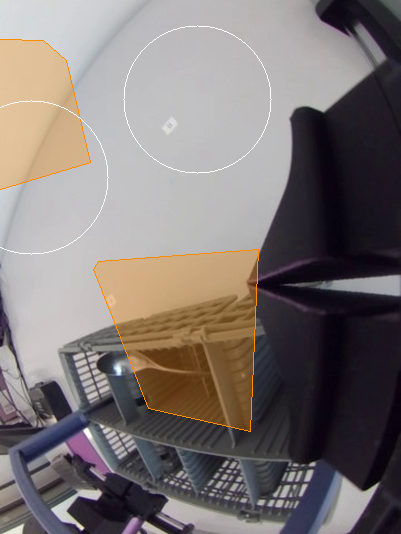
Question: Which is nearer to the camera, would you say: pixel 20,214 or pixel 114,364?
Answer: pixel 114,364

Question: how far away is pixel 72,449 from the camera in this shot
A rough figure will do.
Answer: 22 inches

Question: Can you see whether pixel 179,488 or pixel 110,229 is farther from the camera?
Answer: pixel 110,229

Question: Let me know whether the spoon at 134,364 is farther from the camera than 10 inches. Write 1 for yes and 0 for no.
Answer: 0

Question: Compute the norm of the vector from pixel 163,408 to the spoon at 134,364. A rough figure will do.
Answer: 2 inches

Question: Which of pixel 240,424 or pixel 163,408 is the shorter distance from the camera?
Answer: pixel 240,424

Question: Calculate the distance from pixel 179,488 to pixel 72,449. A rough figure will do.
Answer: 26 inches

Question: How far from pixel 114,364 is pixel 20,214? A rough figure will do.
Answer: 21 inches

